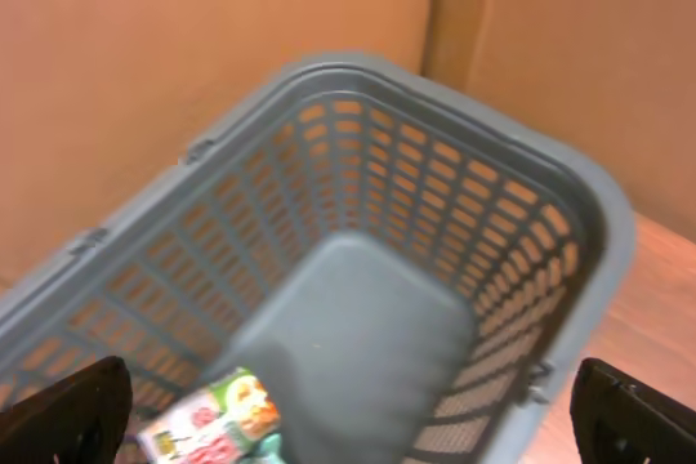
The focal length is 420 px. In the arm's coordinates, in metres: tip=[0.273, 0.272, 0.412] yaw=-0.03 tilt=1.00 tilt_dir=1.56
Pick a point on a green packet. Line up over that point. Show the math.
Green packet: at (209, 429)
Spot straight below the gripper: (354, 462)
Gap right in the picture ≈ -0.134 m
Gap up in the picture ≈ 0.023 m
Picture right, in the arm's axes = (cos(yaw), sin(yaw)) = (cos(-0.03), sin(-0.03)) = (1.000, -0.030)
Picture up, in the arm's axes = (-sin(yaw), cos(yaw)) = (0.030, 1.000)
Move = gap right * picture right + gap up * picture up = -0.134 * (1.000, -0.030) + 0.023 * (0.030, 1.000) = (-0.133, 0.027) m
Goal = tip + move = (0.273, 0.272) + (-0.133, 0.027) = (0.140, 0.299) m
Length of the move = sqrt((-0.133)^2 + 0.027^2) = 0.136 m
Lined up to begin with (within 0.02 m)? 0.136 >= 0.02, so no
